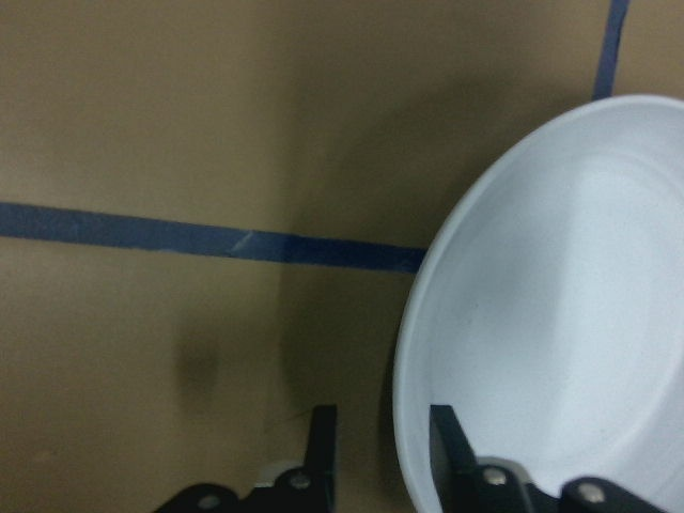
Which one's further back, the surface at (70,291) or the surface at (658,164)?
The surface at (658,164).
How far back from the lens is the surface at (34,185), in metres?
~0.142 metres.
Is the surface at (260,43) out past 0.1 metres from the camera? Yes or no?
Yes.
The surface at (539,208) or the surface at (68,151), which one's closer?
The surface at (68,151).
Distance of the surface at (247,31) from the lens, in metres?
~0.155 metres.
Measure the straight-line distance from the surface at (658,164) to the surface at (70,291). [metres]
~0.227 metres.
